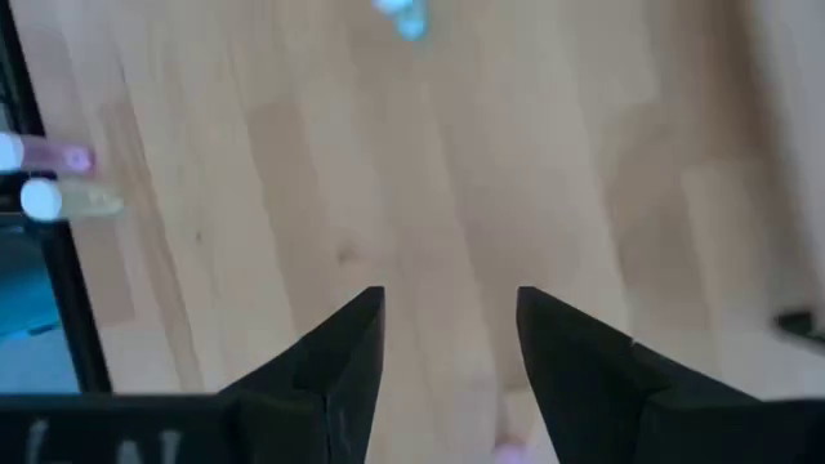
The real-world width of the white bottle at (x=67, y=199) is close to 0.029 meters.
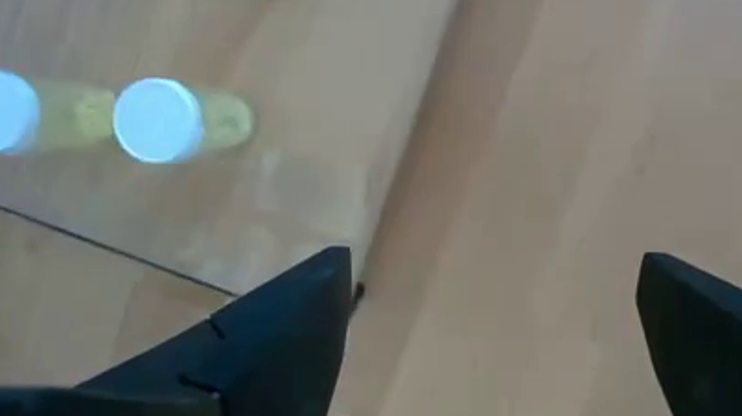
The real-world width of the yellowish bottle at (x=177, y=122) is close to 0.024 meters.
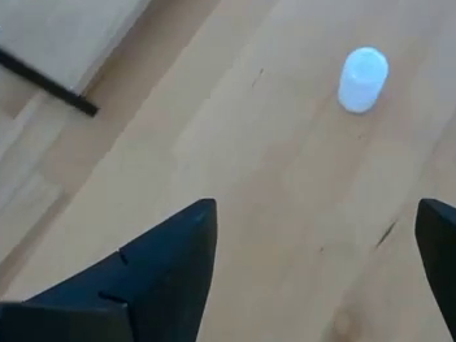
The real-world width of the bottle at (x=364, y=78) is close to 0.032 meters.
